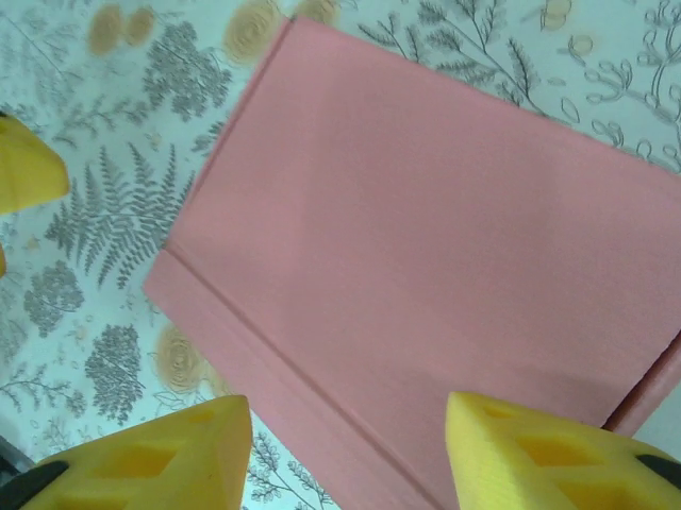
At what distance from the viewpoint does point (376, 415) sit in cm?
15.2

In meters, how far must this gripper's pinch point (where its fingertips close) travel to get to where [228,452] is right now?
0.03

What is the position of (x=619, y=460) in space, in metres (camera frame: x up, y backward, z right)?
(-0.031, -0.061, 0.041)

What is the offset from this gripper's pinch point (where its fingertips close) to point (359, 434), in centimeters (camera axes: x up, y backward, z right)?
(-3.1, -6.1, 0.5)

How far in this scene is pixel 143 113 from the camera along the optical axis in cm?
27.8

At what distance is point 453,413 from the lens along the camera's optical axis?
0.287ft

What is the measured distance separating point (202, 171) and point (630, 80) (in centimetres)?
18.6

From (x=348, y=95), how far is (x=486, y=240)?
0.280 ft

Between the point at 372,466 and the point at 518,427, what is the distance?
93mm

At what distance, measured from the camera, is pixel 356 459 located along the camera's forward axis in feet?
0.50

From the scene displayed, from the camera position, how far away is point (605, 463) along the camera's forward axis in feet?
0.20

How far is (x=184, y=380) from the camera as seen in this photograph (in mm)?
237

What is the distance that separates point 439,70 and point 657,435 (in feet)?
0.54

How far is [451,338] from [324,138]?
0.10 metres

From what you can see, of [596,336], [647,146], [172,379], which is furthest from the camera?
[172,379]

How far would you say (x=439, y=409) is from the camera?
14.4 centimetres

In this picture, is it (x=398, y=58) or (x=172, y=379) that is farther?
(x=172, y=379)

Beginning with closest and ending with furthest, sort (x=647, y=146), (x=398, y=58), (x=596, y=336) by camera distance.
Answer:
(x=596, y=336) → (x=647, y=146) → (x=398, y=58)

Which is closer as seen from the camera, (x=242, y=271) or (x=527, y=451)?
(x=527, y=451)

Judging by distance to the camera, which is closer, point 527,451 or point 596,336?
point 527,451

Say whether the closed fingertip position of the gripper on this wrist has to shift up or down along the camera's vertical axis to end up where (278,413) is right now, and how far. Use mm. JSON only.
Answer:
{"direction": "down", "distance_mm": 30}

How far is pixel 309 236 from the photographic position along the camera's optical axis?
175 mm

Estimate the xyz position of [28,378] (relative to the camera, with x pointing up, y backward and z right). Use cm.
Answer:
(-9.4, -31.0, -23.8)

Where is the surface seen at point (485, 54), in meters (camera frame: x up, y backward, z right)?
(0.086, -0.177, 0.061)

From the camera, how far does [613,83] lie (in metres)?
0.15

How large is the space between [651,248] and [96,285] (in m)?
0.31

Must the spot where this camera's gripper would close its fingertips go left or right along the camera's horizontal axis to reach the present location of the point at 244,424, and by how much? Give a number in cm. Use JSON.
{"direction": "left", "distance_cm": 2.2}
